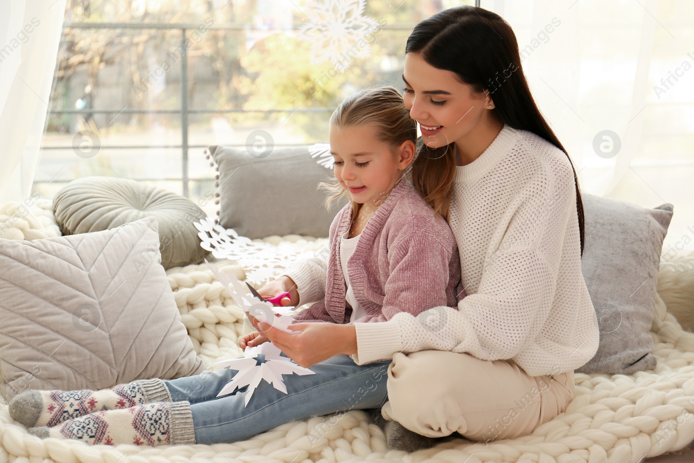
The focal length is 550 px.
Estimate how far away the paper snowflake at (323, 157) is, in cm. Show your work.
Edges: (326, 143), (326, 168)
Physical span: about 8.4 cm
Span in pixels = 168 - 143 = 25 px
Distance from the camera = focal length * physical span / span in pixels = 550 * 8.4 / 25 = 184.8 cm
